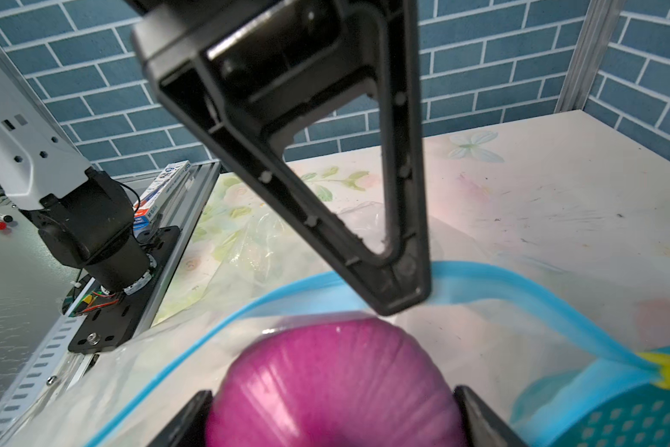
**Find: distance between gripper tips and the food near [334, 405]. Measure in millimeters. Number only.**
34

